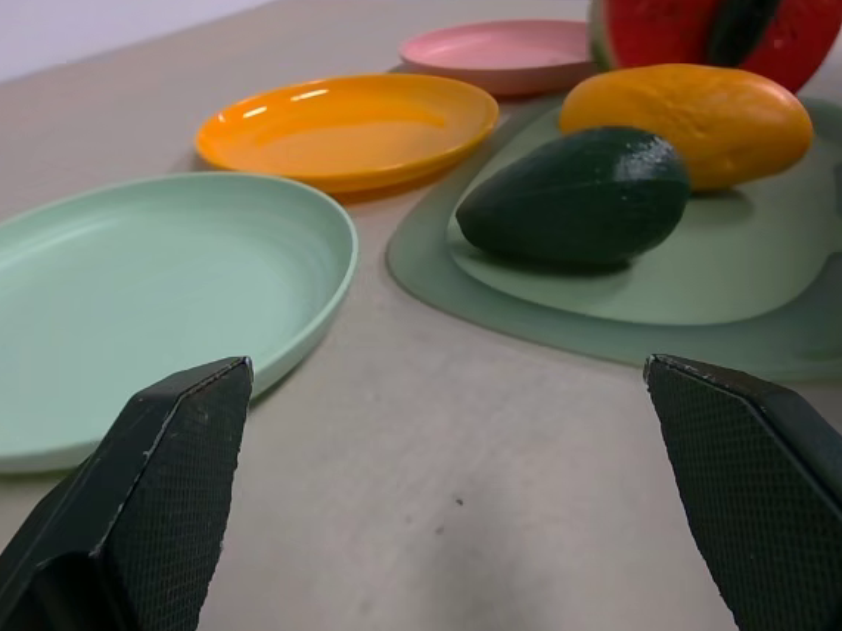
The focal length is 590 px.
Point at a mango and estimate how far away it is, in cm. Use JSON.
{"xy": [739, 130], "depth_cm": 24.5}
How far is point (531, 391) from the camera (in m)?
0.193
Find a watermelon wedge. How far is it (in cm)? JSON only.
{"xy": [643, 24], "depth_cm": 34.7}
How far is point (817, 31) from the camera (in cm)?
30.4
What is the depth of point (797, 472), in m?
0.064
